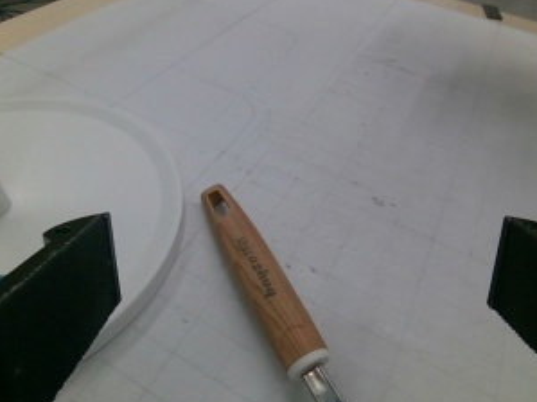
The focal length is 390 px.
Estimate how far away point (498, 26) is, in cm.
48.0
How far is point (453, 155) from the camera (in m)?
0.302
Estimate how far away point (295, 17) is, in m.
0.439
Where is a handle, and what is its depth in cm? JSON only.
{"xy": [288, 327], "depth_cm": 17.3}
